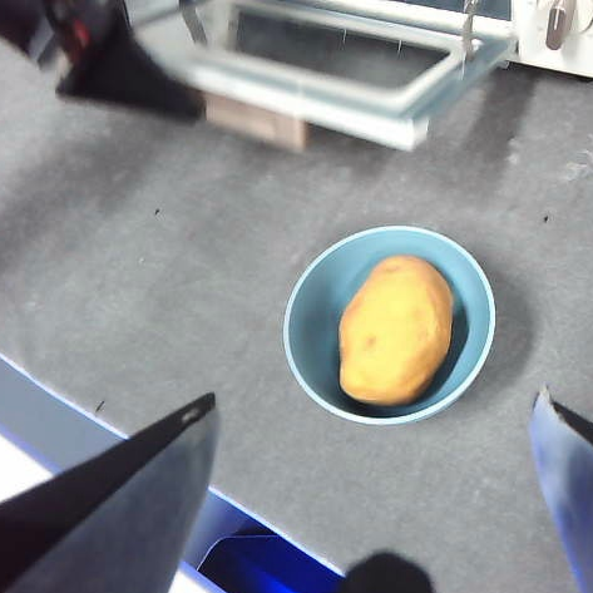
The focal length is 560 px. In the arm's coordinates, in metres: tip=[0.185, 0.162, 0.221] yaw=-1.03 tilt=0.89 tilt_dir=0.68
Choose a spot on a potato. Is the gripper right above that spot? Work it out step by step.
Potato: at (395, 329)
Going straight down, the gripper lands at: (436, 528)
Offset right in the picture ≈ -0.014 m
Offset up in the picture ≈ 0.096 m
Picture right, in the arm's axes = (cos(yaw), sin(yaw)) = (cos(-1.03), sin(-1.03)) = (0.515, -0.857)
Picture up, in the arm's axes = (-sin(yaw), cos(yaw)) = (0.857, 0.515)
Move = offset right × picture right + offset up × picture up = -0.014 × (0.515, -0.857) + 0.096 × (0.857, 0.515) = (0.075, 0.061) m
Target = tip + move = (0.185, 0.162) + (0.075, 0.061) = (0.260, 0.223) m
Length of the move = √(0.075² + 0.061²) = 0.097 m
Lined up (within 0.02 m)? 0.097 ≥ 0.02, so no
